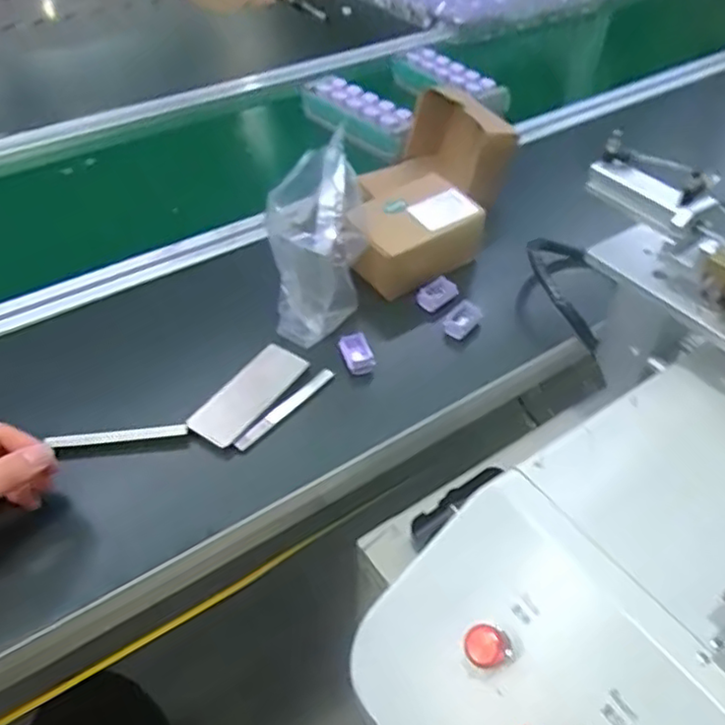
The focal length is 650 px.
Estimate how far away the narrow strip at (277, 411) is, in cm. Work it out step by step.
Edges: (235, 449), (331, 371)
Real size ≈ 10.2 cm
Size in the image = √((331 − 235)² + (449 − 371)²) = 124 px
Depth = focal length × real size ÷ size in the image = 650 × 10.2 ÷ 124 = 53.5 cm
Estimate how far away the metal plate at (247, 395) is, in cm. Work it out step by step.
Edges: (203, 438), (291, 352)
Real size ≈ 10.2 cm
Size in the image = √((291 − 203)² + (438 − 352)²) = 123 px
Depth = focal length × real size ÷ size in the image = 650 × 10.2 ÷ 123 = 53.9 cm
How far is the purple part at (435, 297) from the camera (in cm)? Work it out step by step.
Edges: (419, 306), (454, 283)
Real size ≈ 4.0 cm
Size in the image = √((454 − 419)² + (306 − 283)²) = 42 px
Depth = focal length × real size ÷ size in the image = 650 × 4.0 ÷ 42 = 61.9 cm
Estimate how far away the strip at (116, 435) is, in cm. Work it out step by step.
Edges: (47, 444), (188, 430)
Real size ≈ 11.0 cm
Size in the image = √((188 − 47)² + (444 − 430)²) = 142 px
Depth = focal length × real size ÷ size in the image = 650 × 11.0 ÷ 142 = 50.4 cm
